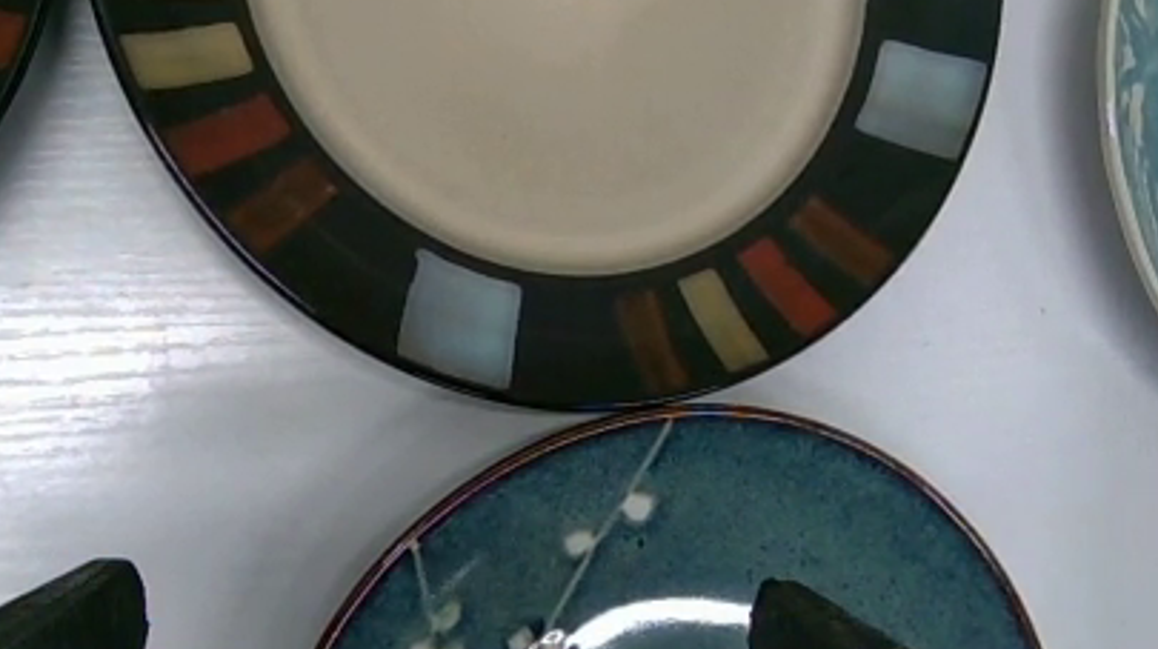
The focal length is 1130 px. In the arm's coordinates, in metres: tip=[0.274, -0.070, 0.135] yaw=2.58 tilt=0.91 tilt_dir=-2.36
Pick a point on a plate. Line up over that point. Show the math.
Plate: at (579, 84)
Going straight down, the gripper lands at: (322, 536)
Error right in the image ≈ 0.060 m
Error up in the image ≈ 0.110 m
Image right, in the arm's axes = (cos(yaw), sin(yaw)) = (cos(2.58), sin(2.58)) = (-0.846, 0.533)
Image up, in the arm's axes = (-sin(yaw), cos(yaw)) = (-0.533, -0.846)
Move = error right × image right + error up × image up = 0.060 × (-0.846, 0.533) + 0.110 × (-0.533, -0.846) = (-0.109, -0.061) m
Target = tip + move = (0.274, -0.070) + (-0.109, -0.061) = (0.165, -0.131) m
Length of the move = √((-0.109)² + (-0.061)²) = 0.125 m
Lined up to begin with (within 0.02 m)? 0.125 ≥ 0.02, so no
